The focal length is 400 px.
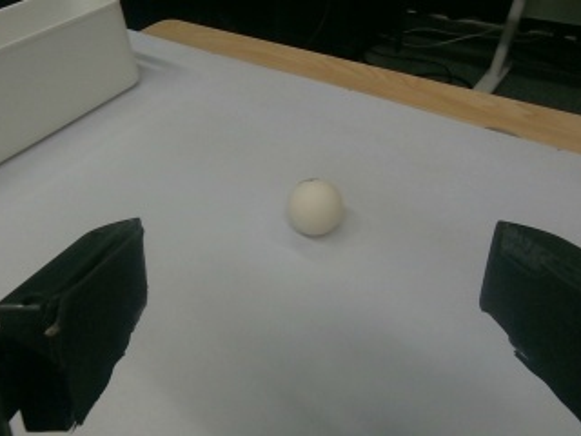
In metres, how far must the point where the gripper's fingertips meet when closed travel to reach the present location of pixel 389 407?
0.145

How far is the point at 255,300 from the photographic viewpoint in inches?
10.16

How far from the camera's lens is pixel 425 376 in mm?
222

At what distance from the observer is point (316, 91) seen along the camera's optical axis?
0.431 meters

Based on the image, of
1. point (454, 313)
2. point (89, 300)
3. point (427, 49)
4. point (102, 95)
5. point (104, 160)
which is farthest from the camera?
point (427, 49)

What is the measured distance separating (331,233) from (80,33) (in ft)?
1.021

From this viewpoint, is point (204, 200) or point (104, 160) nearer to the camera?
point (204, 200)

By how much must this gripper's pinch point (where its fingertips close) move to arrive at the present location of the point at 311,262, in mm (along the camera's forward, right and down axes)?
(165, 10, 25)

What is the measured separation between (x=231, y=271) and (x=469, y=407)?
16.2cm

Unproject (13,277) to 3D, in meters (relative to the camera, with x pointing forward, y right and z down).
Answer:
(0.277, -0.201, 0.043)

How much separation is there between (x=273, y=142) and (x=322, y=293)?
16.9cm

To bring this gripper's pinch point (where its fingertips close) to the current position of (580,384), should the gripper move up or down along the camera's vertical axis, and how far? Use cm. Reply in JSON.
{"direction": "down", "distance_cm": 2.2}

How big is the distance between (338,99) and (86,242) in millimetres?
378

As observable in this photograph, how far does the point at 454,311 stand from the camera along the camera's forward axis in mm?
248

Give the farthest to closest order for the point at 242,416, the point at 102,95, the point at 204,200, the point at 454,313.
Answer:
the point at 102,95
the point at 204,200
the point at 454,313
the point at 242,416

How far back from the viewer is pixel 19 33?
409 mm

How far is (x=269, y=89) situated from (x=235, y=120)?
6.7cm

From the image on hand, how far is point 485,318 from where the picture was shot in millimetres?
244

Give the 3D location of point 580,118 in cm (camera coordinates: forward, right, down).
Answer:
(41.2, 29.5, -10.1)

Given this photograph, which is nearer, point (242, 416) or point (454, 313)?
point (242, 416)

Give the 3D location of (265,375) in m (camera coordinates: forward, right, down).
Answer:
(0.225, -0.014, 0.090)

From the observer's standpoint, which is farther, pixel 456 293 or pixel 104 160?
pixel 104 160

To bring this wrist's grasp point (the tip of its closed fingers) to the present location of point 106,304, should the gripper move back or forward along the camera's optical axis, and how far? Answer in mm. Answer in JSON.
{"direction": "back", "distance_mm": 43}

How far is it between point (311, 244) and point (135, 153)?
0.200m

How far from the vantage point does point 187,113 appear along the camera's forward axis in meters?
0.413

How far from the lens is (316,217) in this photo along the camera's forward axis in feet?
0.881

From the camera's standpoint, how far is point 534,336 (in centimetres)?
7.8
